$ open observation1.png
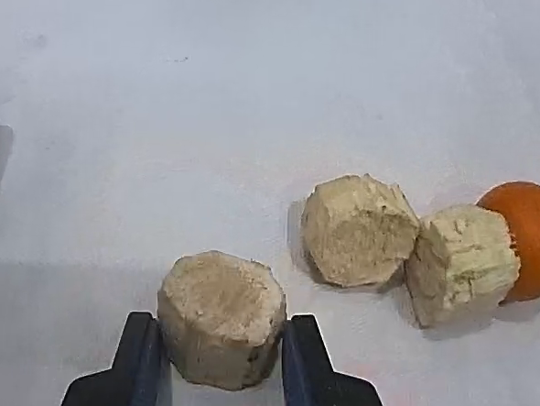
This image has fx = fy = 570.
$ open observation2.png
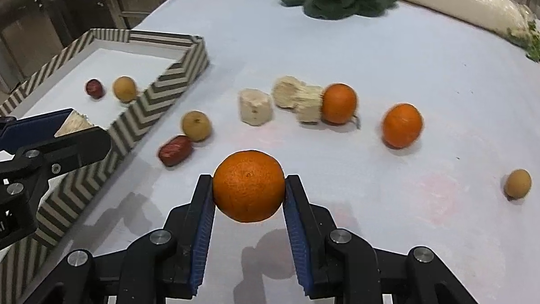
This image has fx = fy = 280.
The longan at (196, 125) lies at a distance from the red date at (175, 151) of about 1 inch.
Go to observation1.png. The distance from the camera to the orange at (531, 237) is 5 inches.
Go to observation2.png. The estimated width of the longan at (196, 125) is 1 inch.
